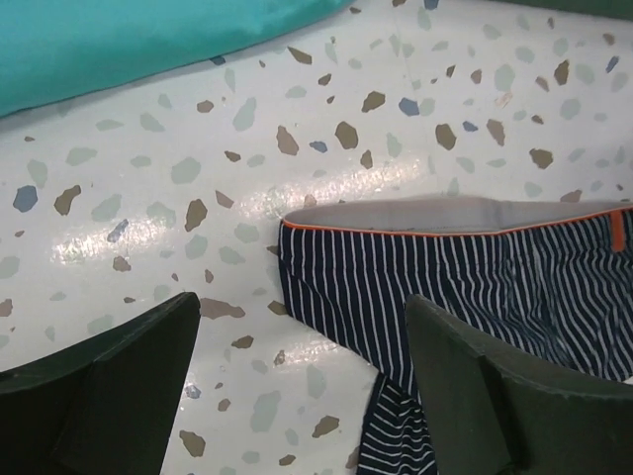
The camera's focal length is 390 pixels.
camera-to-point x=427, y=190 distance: 26.6 cm
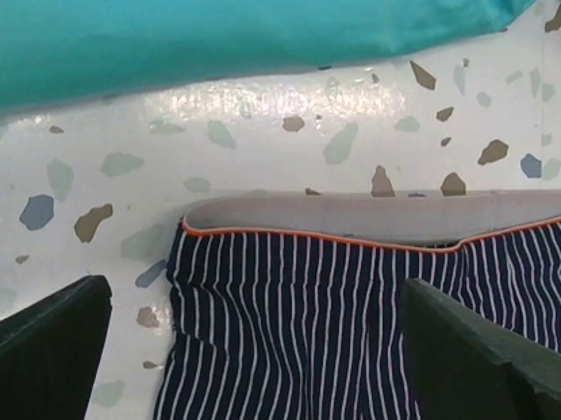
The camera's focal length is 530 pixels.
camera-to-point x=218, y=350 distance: 23.8 cm
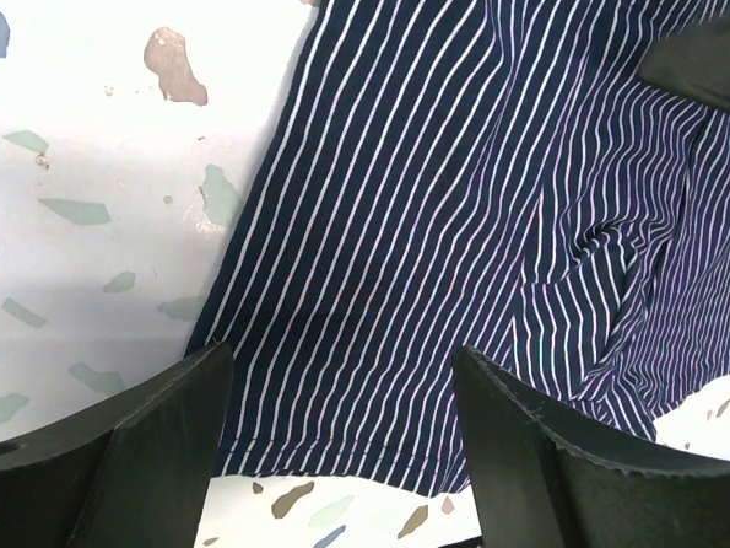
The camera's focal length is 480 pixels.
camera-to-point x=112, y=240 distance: 12.6 cm
